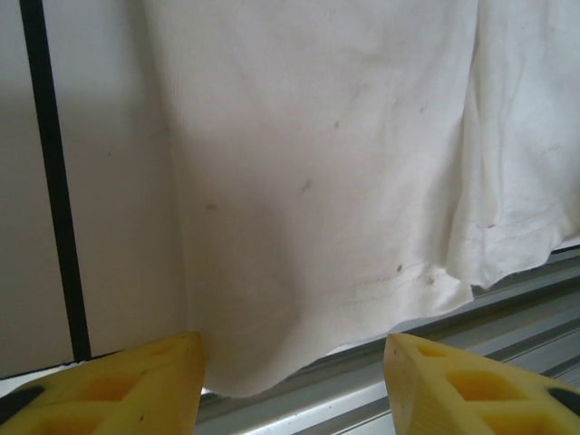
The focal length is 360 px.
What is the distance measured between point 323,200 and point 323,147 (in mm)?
16

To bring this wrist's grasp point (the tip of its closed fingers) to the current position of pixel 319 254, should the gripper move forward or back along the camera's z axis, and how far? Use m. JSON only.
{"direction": "forward", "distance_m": 0.022}

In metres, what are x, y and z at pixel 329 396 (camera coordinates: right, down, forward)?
(0.015, 0.065, 0.130)

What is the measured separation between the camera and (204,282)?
0.316 ft

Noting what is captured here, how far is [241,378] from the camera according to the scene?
101mm

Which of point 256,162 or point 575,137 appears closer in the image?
point 256,162

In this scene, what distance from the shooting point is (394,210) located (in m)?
0.126

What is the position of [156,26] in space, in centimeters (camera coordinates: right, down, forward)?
(-3.0, -4.4, 8.1)

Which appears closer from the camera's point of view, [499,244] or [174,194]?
[174,194]

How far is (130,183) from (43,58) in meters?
0.031

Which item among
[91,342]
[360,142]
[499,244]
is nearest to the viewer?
[91,342]

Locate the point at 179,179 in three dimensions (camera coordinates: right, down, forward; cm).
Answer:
(-2.7, -1.0, 9.1)

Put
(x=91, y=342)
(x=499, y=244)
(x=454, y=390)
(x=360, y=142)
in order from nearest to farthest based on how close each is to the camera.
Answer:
(x=454, y=390)
(x=91, y=342)
(x=360, y=142)
(x=499, y=244)

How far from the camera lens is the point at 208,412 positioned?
0.376 feet

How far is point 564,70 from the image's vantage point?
0.150m

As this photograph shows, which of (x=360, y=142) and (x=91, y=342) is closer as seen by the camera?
(x=91, y=342)

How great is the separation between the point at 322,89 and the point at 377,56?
2.2 centimetres

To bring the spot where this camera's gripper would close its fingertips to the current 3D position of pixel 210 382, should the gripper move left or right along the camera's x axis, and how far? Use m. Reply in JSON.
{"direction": "left", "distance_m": 0.023}

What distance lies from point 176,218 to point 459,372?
0.074m

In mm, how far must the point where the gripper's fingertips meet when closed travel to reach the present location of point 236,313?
19

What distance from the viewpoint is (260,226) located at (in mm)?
101

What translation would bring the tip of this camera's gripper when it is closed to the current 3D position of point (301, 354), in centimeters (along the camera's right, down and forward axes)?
(0.3, 0.8, 1.8)

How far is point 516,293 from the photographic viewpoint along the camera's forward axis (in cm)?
18.0

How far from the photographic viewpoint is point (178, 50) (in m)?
0.084

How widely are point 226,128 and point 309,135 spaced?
0.98 inches

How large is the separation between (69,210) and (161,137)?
0.089ft

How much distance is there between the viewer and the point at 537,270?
0.183 metres
